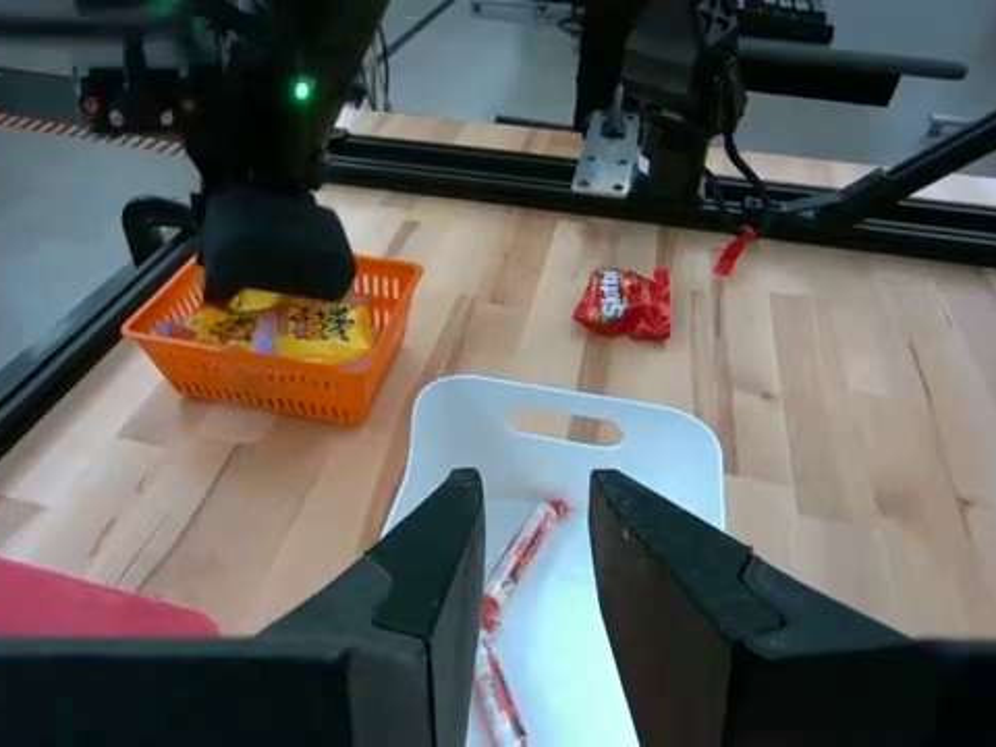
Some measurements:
Operator: Point the gripper at the white bin seen at (550,644): going by the camera picture, up or down?
Robot: down
Operator: Fingertips to the shiny red packet seen at (625,299): how far, in mm? Leave out the unit.
Robot: 385
Operator: Which way is the white bin seen at (550,644) from the fingertips, left or right, and how far, in mm? Leave out the unit. Positive means right.
Robot: 23
Operator: How far does the yellow packet seen at (326,330) sit to either side of the jaws, in mm? Leave out the unit. Positive means right.
Robot: -104
